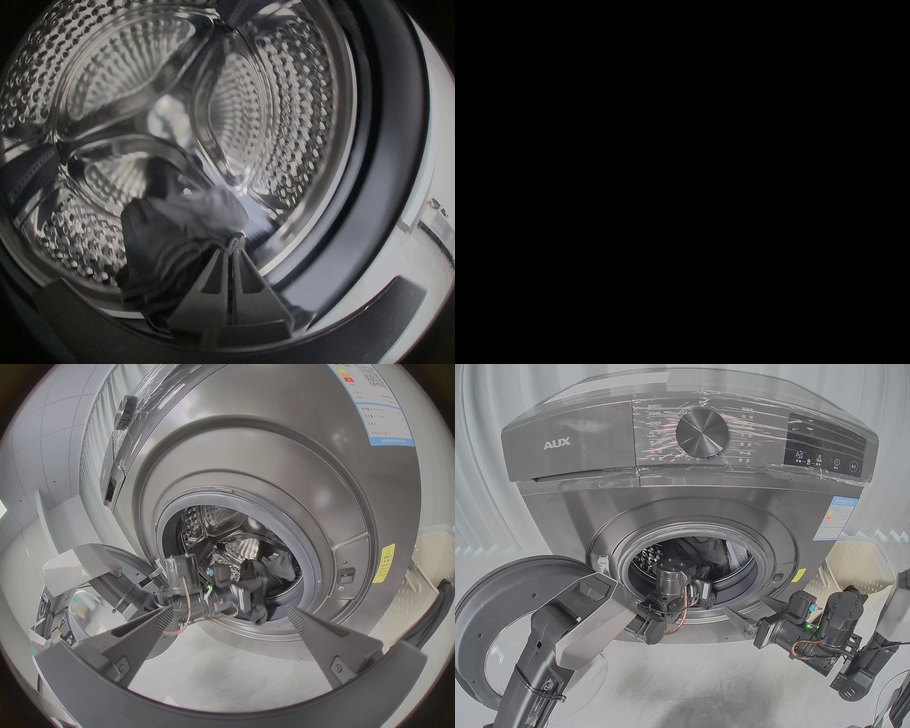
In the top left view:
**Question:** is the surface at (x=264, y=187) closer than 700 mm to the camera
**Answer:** Yep

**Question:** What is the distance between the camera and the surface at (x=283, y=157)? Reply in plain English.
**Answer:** 280 mm from the camera.

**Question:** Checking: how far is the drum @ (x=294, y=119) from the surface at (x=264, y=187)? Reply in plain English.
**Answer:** They're about 181 mm apart.

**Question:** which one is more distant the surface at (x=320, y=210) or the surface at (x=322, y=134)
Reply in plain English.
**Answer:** The surface at (x=322, y=134), it's more distant.

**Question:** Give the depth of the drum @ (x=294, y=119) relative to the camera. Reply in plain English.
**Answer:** 237 mm, roughly.

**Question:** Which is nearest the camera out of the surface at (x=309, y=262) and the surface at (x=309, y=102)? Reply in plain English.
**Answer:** It looks like the surface at (x=309, y=262) is nearer.

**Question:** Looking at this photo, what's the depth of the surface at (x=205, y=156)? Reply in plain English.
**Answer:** Depth: 256 mm.

